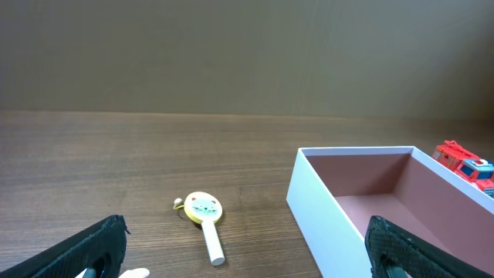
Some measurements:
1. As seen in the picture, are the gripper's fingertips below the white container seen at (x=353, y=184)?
yes
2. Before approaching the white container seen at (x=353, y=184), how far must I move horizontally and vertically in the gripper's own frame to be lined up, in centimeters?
16.0 cm right, then 15.5 cm down
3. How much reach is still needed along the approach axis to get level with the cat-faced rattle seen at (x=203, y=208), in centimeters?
17.2 cm
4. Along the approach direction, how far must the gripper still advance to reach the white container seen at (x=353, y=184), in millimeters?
240 mm
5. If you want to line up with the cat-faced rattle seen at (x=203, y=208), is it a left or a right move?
left
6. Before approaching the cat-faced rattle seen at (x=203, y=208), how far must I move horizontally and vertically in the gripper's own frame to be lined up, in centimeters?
5.6 cm left, then 14.3 cm down
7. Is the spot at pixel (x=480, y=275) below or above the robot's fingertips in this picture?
below
